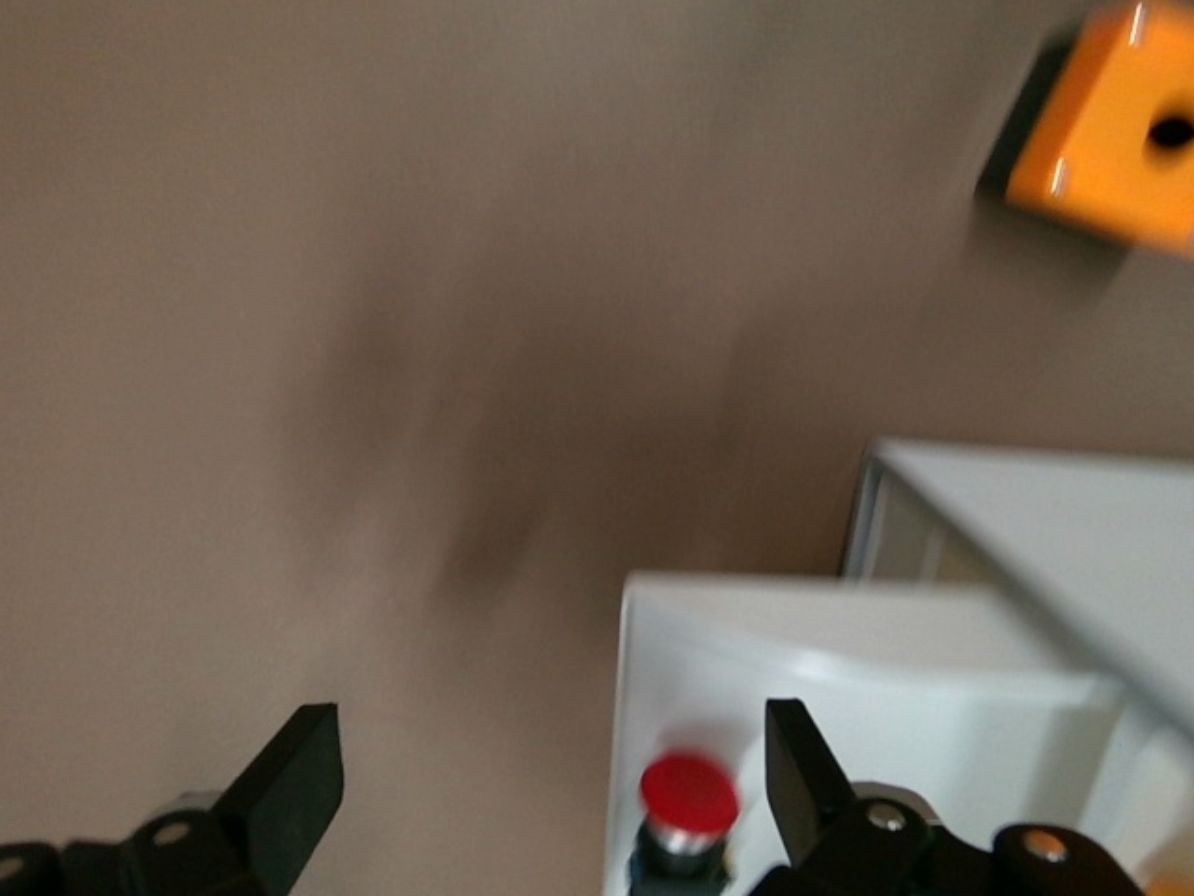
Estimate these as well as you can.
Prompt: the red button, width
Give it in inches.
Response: 1.4 inches

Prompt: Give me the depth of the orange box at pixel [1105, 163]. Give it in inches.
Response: 11.7 inches

